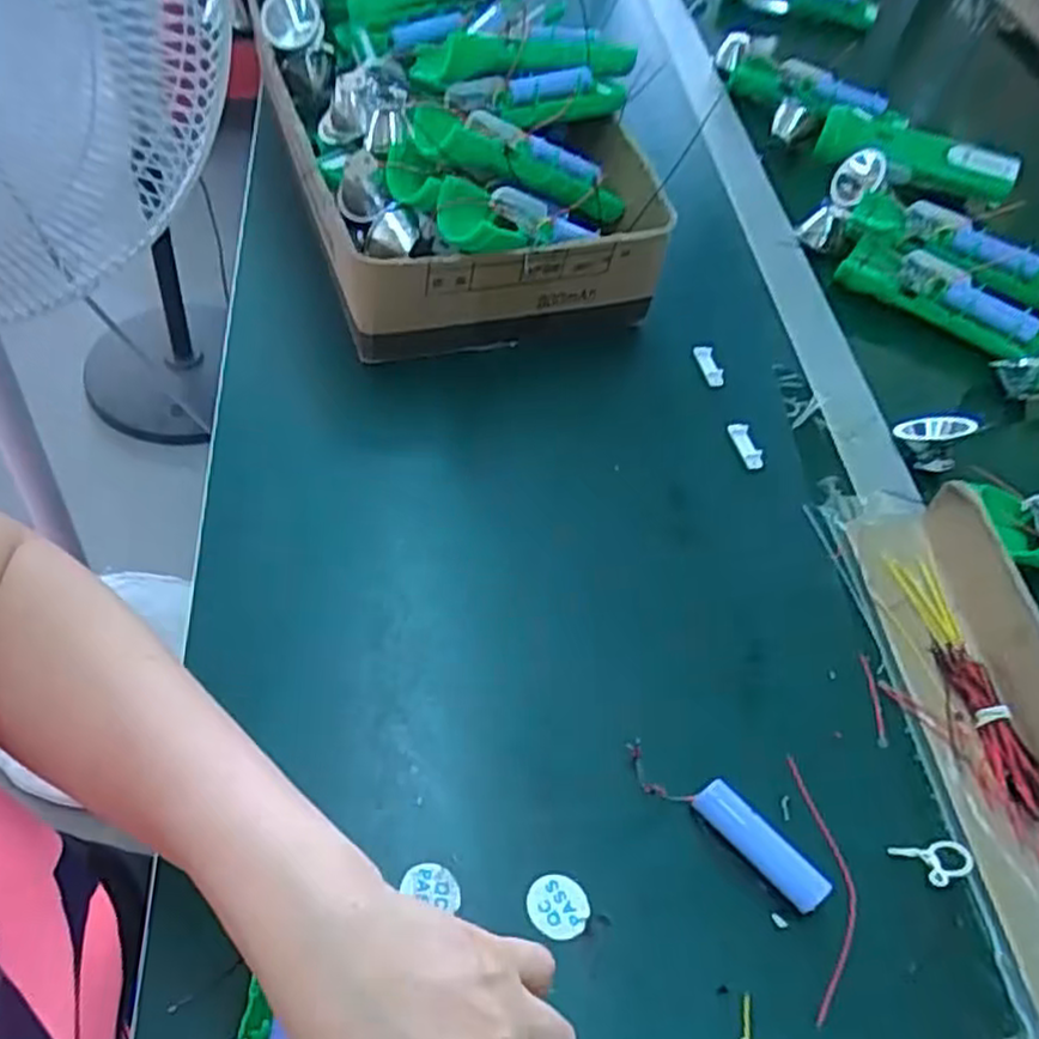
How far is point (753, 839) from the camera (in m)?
0.382
